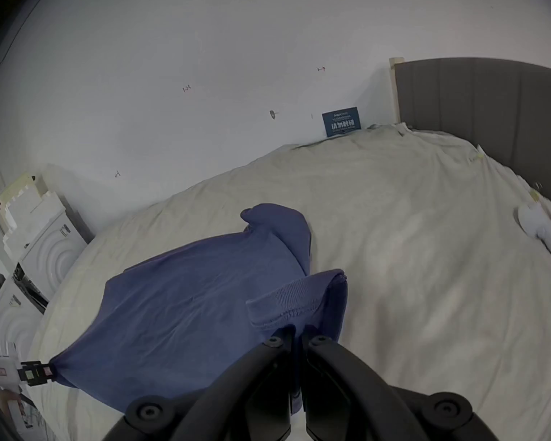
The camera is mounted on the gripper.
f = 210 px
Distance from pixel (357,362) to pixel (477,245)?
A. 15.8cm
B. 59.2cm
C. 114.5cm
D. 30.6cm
D.
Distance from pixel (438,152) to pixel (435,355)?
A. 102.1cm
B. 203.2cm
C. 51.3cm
C.
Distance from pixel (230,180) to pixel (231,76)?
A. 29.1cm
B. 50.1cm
B.
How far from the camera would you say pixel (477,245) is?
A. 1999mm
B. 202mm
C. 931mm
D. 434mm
B.
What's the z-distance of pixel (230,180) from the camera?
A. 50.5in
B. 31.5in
B.
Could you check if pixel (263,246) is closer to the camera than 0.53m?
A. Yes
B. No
A.
